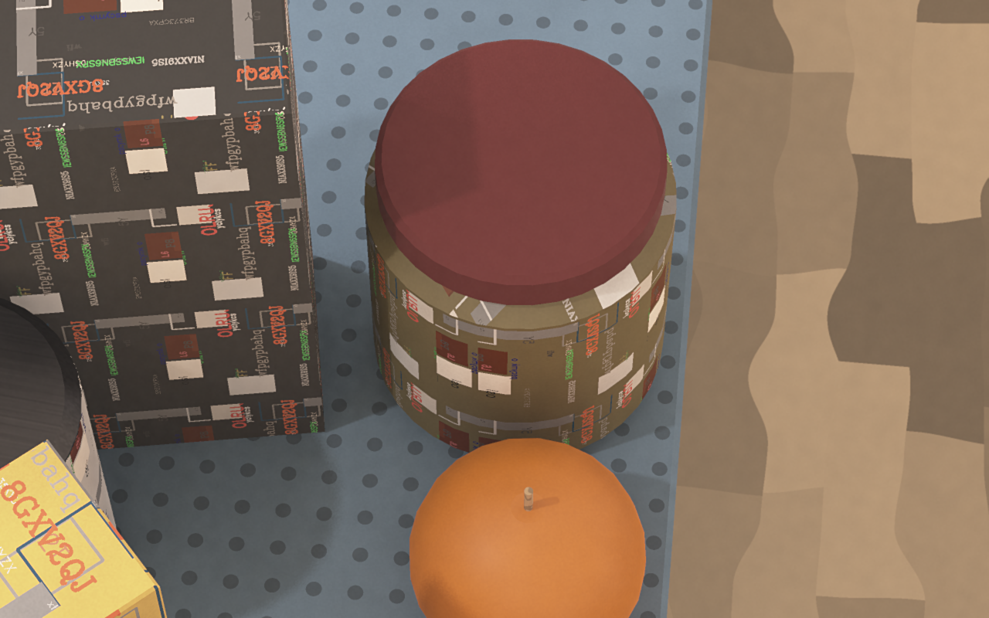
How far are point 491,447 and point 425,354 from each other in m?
0.04

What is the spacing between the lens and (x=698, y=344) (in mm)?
1853

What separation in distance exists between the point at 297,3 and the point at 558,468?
229 millimetres

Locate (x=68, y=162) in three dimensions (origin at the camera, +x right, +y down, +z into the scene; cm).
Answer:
(-11.0, -3.8, 78.2)

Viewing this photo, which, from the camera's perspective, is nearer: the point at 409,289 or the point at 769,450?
the point at 409,289

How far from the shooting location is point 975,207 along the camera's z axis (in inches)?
74.90

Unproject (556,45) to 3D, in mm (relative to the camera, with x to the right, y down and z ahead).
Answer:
(18, -76, 866)

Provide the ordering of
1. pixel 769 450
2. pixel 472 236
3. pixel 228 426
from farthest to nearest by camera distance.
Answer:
pixel 769 450
pixel 228 426
pixel 472 236

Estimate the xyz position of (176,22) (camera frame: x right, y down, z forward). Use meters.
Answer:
(-0.083, -0.074, 0.785)

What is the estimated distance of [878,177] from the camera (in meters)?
1.91

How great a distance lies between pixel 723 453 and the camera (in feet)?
5.96

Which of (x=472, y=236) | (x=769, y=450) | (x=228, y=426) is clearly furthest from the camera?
(x=769, y=450)

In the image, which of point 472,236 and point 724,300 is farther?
point 724,300

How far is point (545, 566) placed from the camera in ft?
2.74

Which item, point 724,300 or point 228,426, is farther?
point 724,300

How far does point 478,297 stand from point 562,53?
0.259 ft

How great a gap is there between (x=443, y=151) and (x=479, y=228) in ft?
0.09

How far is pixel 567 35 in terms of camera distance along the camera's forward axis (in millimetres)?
998

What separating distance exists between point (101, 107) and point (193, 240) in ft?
0.20

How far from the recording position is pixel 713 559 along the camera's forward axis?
70.07 inches

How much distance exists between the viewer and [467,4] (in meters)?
1.00

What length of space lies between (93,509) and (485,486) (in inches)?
6.66

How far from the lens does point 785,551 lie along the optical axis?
70.18 inches
